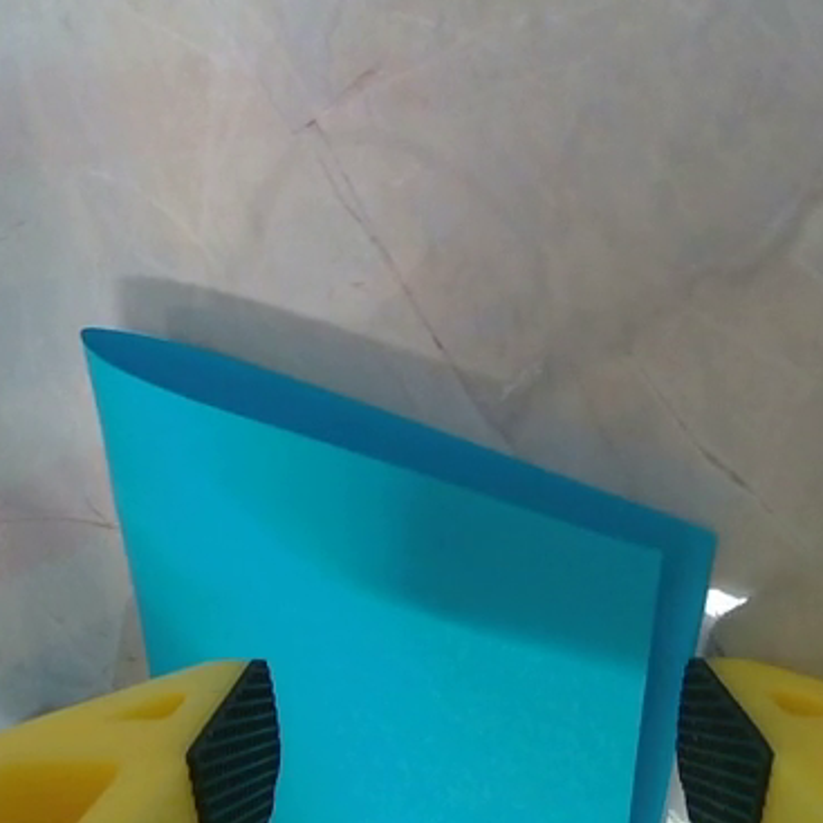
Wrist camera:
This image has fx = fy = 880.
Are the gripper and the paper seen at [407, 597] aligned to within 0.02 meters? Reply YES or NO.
YES
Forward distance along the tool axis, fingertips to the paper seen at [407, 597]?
0.7 inches
